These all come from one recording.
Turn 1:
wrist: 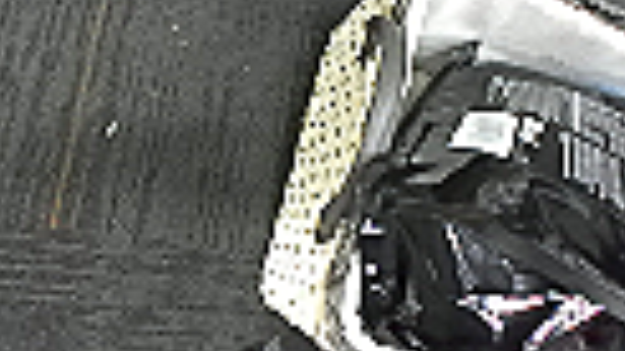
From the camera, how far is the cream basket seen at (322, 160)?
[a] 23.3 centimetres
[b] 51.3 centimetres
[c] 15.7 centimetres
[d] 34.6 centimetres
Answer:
[d] 34.6 centimetres
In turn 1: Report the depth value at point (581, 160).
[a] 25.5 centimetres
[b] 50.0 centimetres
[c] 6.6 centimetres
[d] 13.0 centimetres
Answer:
[a] 25.5 centimetres
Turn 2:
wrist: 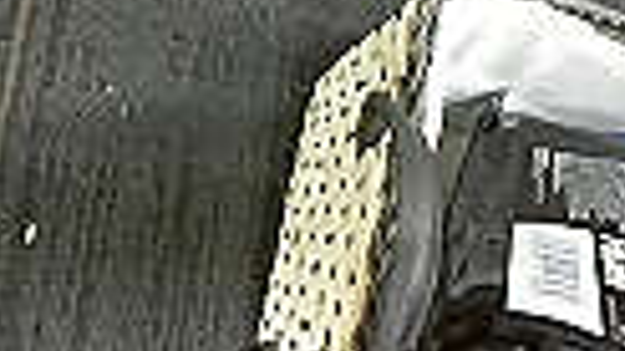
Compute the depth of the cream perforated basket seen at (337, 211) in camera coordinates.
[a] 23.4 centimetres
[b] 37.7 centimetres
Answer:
[a] 23.4 centimetres
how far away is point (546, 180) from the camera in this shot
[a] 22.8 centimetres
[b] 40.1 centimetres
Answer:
[a] 22.8 centimetres
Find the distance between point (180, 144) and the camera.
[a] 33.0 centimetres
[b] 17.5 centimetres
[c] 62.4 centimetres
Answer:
[a] 33.0 centimetres
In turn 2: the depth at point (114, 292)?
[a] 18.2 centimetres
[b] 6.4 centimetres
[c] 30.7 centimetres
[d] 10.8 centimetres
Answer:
[c] 30.7 centimetres
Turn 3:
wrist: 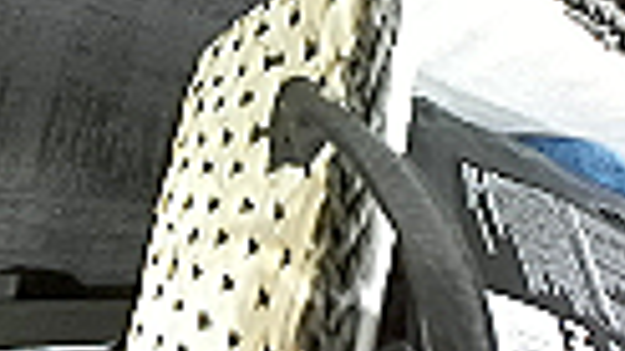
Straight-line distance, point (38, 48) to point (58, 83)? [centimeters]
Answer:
1.9 centimetres
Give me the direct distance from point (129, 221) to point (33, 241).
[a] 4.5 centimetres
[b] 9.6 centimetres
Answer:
[a] 4.5 centimetres
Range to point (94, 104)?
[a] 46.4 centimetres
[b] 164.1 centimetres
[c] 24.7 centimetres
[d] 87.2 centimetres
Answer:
[c] 24.7 centimetres
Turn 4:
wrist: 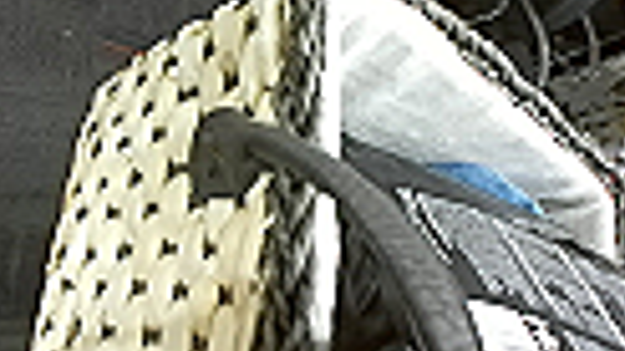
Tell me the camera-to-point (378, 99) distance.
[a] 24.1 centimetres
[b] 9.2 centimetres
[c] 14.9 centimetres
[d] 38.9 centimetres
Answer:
[a] 24.1 centimetres
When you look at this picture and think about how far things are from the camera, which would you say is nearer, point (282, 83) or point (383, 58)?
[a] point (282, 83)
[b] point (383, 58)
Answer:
[a] point (282, 83)
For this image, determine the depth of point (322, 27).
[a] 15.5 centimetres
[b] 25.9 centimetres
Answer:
[a] 15.5 centimetres
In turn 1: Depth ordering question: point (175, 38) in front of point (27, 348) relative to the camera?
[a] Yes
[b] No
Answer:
[b] No
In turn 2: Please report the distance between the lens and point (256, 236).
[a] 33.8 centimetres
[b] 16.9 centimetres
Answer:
[a] 33.8 centimetres
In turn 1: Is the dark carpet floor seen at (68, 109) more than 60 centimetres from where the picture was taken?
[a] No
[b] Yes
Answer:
[a] No
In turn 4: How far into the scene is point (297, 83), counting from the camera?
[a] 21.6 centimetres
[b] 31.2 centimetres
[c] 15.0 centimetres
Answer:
[c] 15.0 centimetres
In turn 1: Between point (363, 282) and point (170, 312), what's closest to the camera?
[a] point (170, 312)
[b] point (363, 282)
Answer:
[b] point (363, 282)
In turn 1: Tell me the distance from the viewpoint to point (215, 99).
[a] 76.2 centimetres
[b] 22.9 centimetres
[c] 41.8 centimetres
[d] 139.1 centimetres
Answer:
[c] 41.8 centimetres
